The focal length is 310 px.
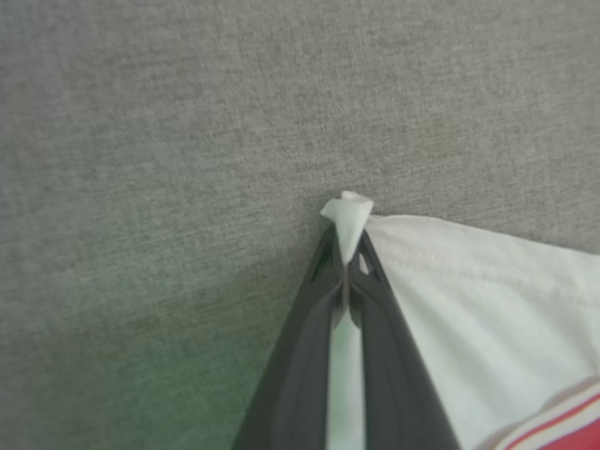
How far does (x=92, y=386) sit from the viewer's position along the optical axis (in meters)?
0.089

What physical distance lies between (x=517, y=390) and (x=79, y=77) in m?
0.169

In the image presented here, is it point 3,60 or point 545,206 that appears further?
point 545,206

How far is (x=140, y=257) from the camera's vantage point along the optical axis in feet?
0.280

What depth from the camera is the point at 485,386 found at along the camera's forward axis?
103 mm

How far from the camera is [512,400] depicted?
4.13 inches

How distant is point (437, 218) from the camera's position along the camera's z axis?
0.093 metres

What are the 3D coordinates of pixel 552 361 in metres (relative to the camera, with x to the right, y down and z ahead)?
(0.095, 0.052, 0.105)

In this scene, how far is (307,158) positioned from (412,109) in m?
0.035

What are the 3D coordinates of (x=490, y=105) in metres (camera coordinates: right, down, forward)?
(0.061, -0.038, 0.090)

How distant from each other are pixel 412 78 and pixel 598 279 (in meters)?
0.106

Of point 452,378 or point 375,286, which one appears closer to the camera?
point 375,286

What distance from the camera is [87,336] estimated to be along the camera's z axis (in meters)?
0.087

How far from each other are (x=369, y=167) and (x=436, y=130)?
0.024m

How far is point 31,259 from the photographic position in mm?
83

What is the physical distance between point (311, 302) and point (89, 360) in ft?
0.211

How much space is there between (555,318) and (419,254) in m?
0.063

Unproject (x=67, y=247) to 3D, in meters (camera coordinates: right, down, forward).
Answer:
(-0.059, 0.006, 0.083)

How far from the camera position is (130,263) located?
8.5 cm

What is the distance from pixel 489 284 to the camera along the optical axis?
9.8cm
